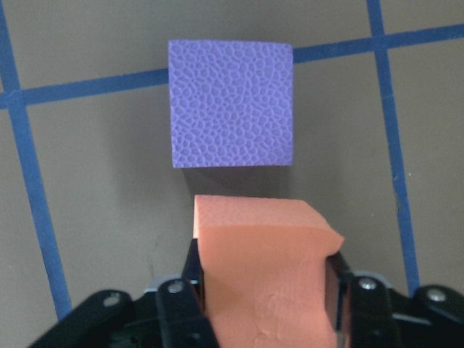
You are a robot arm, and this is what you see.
Q: Before I do anything, I need to know how wide the purple block at (230, 103) is. Answer in cm. A rough figure will do. Tell me briefly.
A: The purple block at (230, 103) is approximately 6 cm in width.
Q: Estimate the true distance between the purple block at (230, 103) and the orange block at (264, 268). Answer in cm. A rough figure will do. Tell me briefly.
A: Between the purple block at (230, 103) and the orange block at (264, 268), the distance is 8 cm.
Q: Estimate the camera's range to the orange block at (264, 268). Answer in cm. A rough figure will do. Tell me briefly.
A: The z-distance from the camera to the orange block at (264, 268) is 13 cm.
